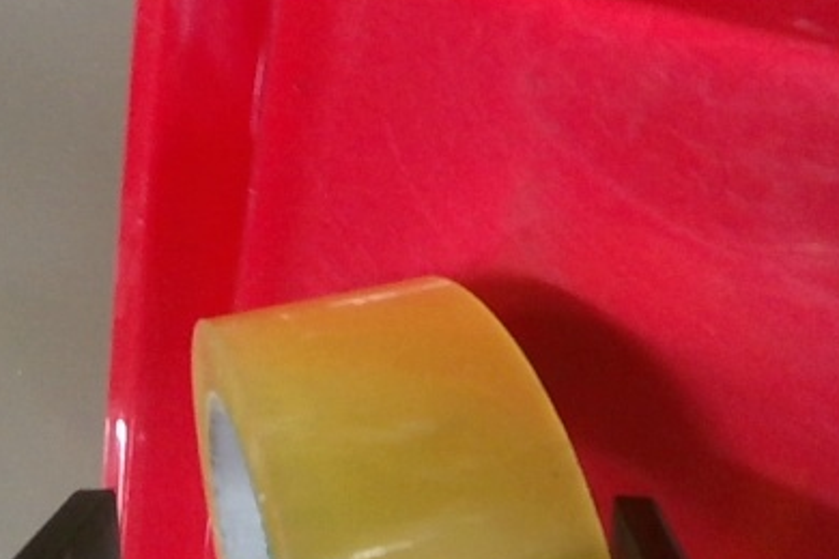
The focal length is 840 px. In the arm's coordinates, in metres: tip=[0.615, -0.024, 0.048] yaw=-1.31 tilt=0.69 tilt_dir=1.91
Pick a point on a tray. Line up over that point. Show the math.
Tray: at (754, 134)
Going straight down, the gripper lands at: (512, 429)
Offset right in the image ≈ 0.054 m
Offset up in the image ≈ 0.074 m
Image right, in the arm's axes = (cos(yaw), sin(yaw)) = (cos(-1.31), sin(-1.31)) = (0.258, -0.966)
Image up, in the arm's axes = (-sin(yaw), cos(yaw)) = (0.966, 0.258)
Move = offset right × image right + offset up × image up = 0.054 × (0.258, -0.966) + 0.074 × (0.966, 0.258) = (0.085, -0.033) m
Goal = tip + move = (0.615, -0.024) + (0.085, -0.033) = (0.700, -0.057) m
Length of the move = √(0.085² + (-0.033)²) = 0.091 m
Lined up to begin with (within 0.02 m)? 0.091 ≥ 0.02, so no
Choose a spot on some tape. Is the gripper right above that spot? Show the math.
Tape: at (414, 551)
Going straight down, the gripper lands at: (512, 429)
Offset right in the image ≈ 0.030 m (measured parallel to the ground, though from here the point appears left of the landing spot)
Offset up in the image ≈ 0.014 m (measured parallel to the ground, though from here the point appears below the landing spot)
Image right, in the arm's axes = (cos(yaw), sin(yaw)) = (cos(-1.31), sin(-1.31)) = (0.258, -0.966)
Image up, in the arm's axes = (-sin(yaw), cos(yaw)) = (0.966, 0.258)
Move = offset right × image right + offset up × image up = 0.030 × (0.258, -0.966) + 0.014 × (0.966, 0.258) = (0.021, -0.025) m
Goal = tip + move = (0.615, -0.024) + (0.021, -0.025) = (0.636, -0.049) m
Length of the move = √(0.021² + (-0.025)²) = 0.033 m
Lined up (within 0.02 m)? 0.033 ≥ 0.02, so no
